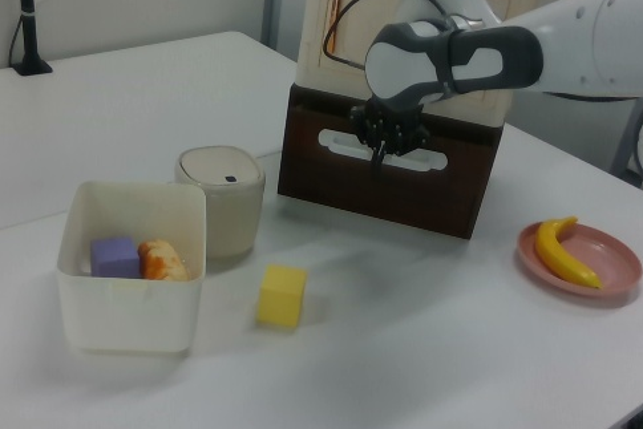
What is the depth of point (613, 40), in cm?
71.1
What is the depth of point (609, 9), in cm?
71.8
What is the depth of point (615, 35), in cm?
70.8
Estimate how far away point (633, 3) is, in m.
0.698
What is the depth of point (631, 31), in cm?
69.4
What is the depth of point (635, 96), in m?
0.741
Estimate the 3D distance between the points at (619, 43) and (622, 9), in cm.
2.9
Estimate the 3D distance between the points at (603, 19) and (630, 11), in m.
0.027
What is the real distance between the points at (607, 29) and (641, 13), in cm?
3.3
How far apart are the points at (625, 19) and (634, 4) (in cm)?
1.4
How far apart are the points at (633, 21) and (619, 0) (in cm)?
3.1
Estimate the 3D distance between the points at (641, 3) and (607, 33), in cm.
3.6
